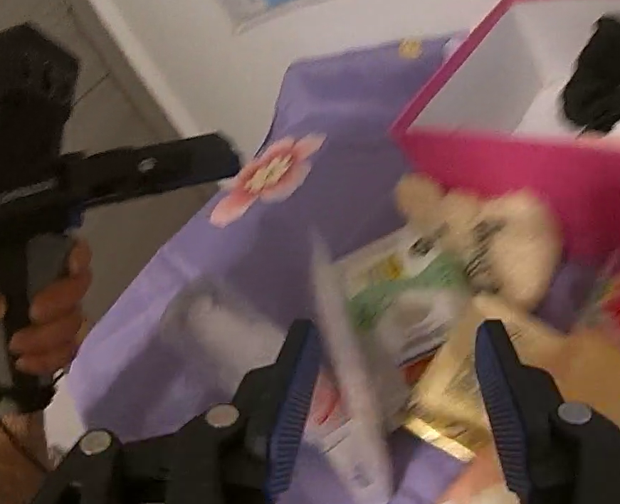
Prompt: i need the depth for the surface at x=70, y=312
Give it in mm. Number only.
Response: 224

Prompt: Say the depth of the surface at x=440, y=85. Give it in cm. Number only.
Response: 26.6

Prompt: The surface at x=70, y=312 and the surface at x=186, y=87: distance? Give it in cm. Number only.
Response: 116.3

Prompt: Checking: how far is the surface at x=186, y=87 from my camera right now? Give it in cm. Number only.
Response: 123.3

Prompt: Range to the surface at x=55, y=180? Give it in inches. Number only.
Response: 6.2

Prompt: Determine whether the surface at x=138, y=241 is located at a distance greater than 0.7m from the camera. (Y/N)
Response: Y

